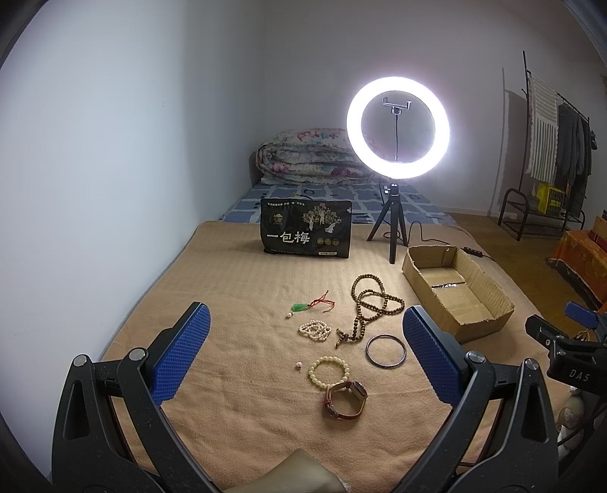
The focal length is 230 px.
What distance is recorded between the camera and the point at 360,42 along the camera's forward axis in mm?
1232

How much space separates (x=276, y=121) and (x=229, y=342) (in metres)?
1.628

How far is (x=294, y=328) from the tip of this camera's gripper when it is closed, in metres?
0.293

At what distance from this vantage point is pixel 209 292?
0.472 meters

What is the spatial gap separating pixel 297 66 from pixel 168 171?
4.576ft

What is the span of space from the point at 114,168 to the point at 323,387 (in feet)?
1.815

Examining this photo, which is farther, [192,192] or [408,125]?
[192,192]

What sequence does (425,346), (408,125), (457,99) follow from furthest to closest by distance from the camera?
(457,99)
(408,125)
(425,346)

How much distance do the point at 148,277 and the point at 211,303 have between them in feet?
0.651

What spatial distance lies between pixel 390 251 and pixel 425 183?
149.0cm

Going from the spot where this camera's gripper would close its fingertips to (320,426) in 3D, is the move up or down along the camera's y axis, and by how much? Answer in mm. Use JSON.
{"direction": "down", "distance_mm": 209}

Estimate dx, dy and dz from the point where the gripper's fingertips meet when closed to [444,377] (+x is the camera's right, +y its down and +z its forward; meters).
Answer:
(0.052, 0.016, -0.067)

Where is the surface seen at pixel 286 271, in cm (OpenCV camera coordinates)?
(-4.3, 7.6, 55.1)

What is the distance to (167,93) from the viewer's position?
0.465m

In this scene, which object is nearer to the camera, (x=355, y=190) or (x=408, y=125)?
(x=408, y=125)

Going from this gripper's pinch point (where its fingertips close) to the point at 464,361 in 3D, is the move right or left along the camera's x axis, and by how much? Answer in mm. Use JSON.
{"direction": "right", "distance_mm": 58}

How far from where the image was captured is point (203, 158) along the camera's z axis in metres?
0.747

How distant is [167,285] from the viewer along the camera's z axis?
48.0cm

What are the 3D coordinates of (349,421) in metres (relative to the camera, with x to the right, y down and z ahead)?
(0.059, 0.241, 0.236)

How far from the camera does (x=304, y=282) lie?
51.4cm

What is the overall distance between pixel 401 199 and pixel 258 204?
2.355 feet

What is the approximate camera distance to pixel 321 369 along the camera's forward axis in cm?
31.9

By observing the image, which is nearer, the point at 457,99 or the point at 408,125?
the point at 408,125

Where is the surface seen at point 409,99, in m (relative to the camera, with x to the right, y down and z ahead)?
(0.257, -0.344, 0.457)

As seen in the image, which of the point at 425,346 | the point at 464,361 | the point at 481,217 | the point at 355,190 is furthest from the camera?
the point at 481,217

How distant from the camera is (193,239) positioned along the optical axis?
2.230 ft

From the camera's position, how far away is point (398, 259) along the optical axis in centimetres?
59.5
